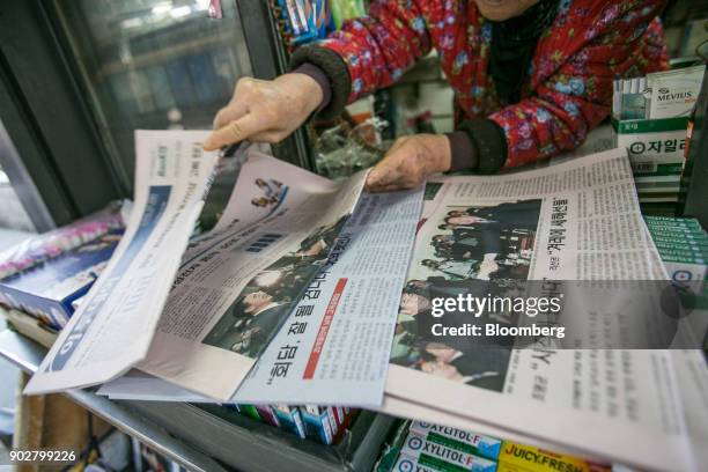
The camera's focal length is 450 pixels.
Input: How long is the dark cuff at [331, 74] please?
Output: That's around 10.0 centimeters.
Input: From this vantage point, how far off is the dark cuff at [331, 74]?
Output: 62.2 centimeters or so.
